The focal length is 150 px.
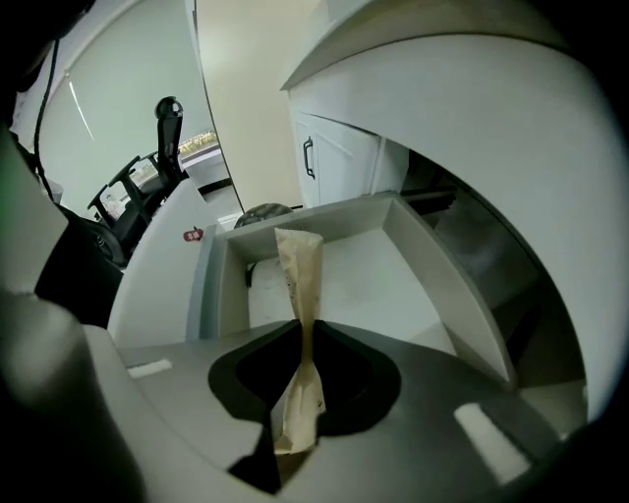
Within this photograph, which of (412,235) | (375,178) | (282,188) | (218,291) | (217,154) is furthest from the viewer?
(217,154)

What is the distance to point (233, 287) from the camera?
148mm

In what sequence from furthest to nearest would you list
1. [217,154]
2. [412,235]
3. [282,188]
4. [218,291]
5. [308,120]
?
[217,154] > [282,188] > [308,120] > [412,235] > [218,291]

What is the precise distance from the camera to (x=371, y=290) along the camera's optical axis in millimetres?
166

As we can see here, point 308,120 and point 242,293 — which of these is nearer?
point 242,293

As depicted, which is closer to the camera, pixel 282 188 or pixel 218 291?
pixel 218 291

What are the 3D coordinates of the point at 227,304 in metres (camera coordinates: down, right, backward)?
(0.052, -0.081, -0.125)

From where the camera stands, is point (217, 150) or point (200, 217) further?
point (217, 150)

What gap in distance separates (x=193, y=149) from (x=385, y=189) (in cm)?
245.4

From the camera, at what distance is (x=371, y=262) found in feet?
0.615

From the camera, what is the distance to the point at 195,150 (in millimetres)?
1456

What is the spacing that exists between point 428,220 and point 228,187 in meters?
1.941

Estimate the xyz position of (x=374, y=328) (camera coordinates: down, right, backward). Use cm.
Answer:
(8.4, 6.6, -14.0)

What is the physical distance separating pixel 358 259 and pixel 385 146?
147 millimetres

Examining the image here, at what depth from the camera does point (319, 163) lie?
363 mm

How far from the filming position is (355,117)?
5.96 inches

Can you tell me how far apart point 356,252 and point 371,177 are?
4.25 inches

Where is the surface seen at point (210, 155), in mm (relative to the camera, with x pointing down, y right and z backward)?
(-1042, -1134, -1293)

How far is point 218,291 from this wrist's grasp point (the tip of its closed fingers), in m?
0.081

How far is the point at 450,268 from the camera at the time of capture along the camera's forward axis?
0.373 ft

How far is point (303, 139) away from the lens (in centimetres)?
46.4

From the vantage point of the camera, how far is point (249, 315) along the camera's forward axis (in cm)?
16.4

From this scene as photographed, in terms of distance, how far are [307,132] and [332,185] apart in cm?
24.0

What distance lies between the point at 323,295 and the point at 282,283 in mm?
55

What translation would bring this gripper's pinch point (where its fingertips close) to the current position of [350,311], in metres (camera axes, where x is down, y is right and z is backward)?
(0.016, 0.048, -0.048)

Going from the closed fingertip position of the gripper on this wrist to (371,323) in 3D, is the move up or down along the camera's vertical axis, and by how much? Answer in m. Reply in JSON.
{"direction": "down", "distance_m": 0.027}

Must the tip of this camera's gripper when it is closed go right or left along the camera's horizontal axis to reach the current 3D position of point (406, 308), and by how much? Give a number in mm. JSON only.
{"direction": "right", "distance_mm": 114}
